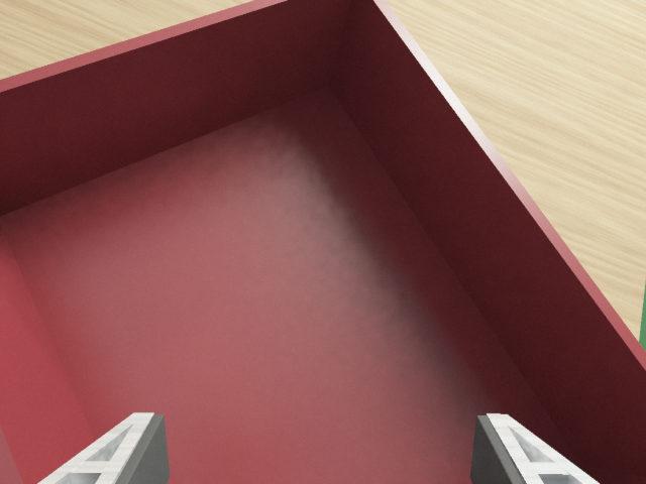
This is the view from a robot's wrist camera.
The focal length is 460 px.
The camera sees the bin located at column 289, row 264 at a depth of 246 millimetres.
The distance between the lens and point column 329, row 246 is 253 millimetres.
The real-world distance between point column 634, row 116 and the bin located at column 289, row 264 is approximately 269 millimetres.
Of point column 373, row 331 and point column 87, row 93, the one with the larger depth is point column 373, row 331.
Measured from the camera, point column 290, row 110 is 279 millimetres away.
